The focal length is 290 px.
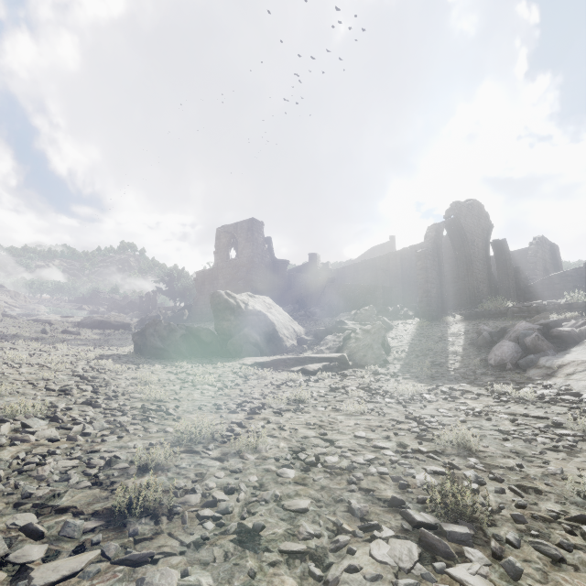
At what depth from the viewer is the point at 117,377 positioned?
6.96 metres

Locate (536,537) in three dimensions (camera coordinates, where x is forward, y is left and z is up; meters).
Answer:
(1.57, -1.30, -1.31)

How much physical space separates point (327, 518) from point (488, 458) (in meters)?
1.78

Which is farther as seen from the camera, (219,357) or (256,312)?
(256,312)

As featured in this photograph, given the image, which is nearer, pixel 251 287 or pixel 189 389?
pixel 189 389

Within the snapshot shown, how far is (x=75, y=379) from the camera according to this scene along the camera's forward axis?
614cm

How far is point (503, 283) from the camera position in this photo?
2145 cm

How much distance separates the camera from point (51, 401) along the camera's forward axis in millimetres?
4359

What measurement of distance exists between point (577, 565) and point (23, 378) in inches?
314

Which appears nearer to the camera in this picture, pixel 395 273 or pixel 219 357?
pixel 219 357

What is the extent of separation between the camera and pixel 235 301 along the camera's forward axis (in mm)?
14617

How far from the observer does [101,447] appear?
2559mm

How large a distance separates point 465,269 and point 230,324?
14611 millimetres

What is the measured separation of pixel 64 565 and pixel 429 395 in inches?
214

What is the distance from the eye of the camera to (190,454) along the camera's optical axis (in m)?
2.58

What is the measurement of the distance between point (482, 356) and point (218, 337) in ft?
35.0

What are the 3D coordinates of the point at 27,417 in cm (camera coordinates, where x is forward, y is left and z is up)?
(337, 306, -143)

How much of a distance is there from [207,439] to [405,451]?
1932 mm

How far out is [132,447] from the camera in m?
2.69

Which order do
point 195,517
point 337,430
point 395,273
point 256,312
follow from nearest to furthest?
point 195,517
point 337,430
point 256,312
point 395,273

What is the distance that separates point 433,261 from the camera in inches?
634

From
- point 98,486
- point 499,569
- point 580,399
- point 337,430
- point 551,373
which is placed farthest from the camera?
point 551,373

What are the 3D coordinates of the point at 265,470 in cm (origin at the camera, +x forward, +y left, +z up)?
(231, 22, -140)
